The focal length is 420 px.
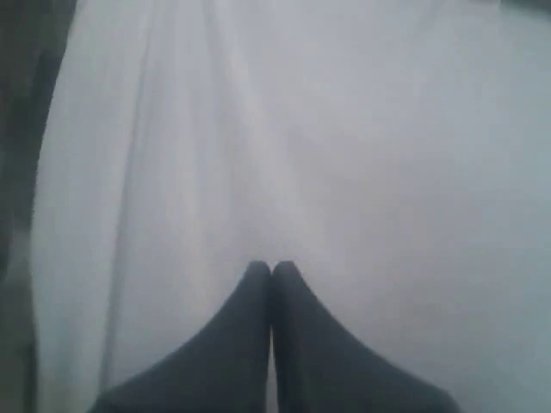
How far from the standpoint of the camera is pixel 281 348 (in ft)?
0.286

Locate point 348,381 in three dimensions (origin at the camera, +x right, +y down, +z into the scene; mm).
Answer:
(10, 27, 60)

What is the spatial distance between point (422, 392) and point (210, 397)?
0.091 ft

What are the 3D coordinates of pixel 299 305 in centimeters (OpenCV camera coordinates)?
(0.5, 2.5, 9.0)

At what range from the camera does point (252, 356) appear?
0.230 feet

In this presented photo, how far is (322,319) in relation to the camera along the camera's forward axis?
0.276ft

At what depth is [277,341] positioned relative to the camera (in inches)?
3.70

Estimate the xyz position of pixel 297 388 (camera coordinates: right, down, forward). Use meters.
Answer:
(0.003, 0.028, 0.060)

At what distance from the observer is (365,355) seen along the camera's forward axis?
2.76 inches

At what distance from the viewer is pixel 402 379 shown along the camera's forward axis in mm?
61

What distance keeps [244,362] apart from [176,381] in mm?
12

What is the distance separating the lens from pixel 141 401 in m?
0.053

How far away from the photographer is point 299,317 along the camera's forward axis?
0.276ft

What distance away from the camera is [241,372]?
0.063 metres
